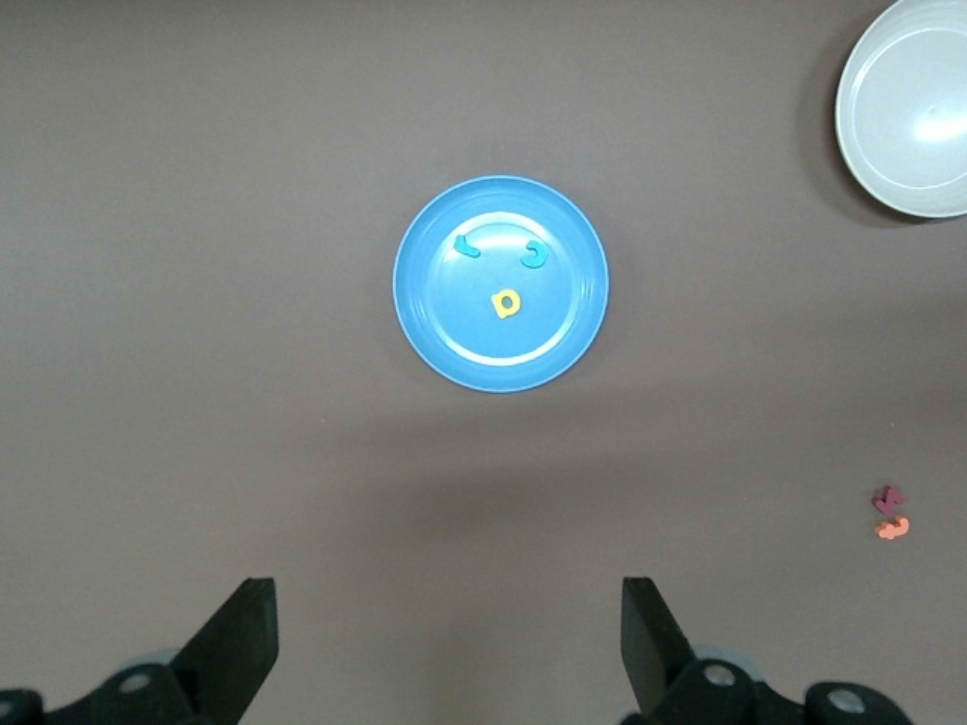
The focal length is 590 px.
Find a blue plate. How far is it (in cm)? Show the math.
Pixel: (502, 265)
Endpoints: (424, 208), (576, 359)
Size in the image = sqrt((576 - 424)^2 + (359 - 208)^2) = 214 px
Real size: about 19.8 cm
Depth = focal length * real size / size in the image = 590 * 19.8 / 214 = 54.6 cm
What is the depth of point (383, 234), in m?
0.555
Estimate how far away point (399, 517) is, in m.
0.592
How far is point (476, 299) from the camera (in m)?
0.558
